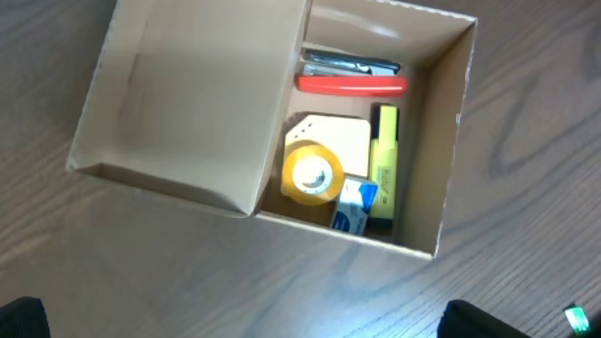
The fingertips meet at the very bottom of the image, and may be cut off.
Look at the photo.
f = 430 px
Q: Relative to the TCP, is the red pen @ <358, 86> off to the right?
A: Yes
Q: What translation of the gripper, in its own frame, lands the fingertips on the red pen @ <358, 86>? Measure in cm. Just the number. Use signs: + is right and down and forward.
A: [11.6, 3.5, 33.3]
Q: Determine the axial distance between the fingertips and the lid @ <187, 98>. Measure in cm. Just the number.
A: 25.2
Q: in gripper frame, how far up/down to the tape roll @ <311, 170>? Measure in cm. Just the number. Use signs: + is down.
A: 10.1
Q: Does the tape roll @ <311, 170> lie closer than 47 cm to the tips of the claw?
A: Yes
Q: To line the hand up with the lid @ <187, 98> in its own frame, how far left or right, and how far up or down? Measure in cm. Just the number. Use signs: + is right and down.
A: [-3.9, 2.3]
